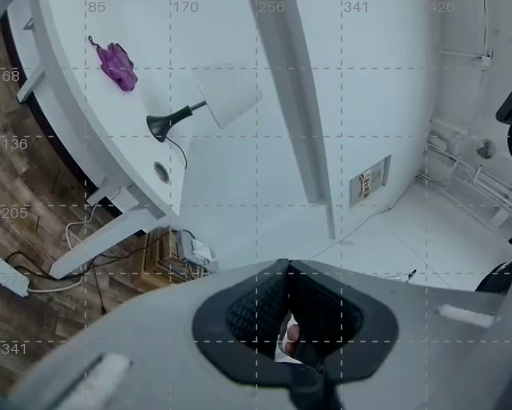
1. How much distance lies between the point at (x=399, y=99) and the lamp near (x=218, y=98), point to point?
The distance is about 139.3 cm.
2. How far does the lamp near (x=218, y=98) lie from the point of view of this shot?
That's 40.4 cm.
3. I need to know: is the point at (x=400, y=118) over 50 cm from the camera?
Yes.
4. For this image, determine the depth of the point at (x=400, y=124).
Roughly 102.7 cm from the viewpoint.
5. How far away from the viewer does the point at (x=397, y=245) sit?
Its depth is about 152.5 cm.
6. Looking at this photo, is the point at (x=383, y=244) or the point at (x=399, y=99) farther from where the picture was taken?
Looks like the point at (x=383, y=244).
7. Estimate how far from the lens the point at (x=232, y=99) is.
Around 43.1 cm.
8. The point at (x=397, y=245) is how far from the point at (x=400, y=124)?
134.0 cm or so.
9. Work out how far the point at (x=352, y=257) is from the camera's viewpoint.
The camera is 166.8 cm from the point at (x=352, y=257).
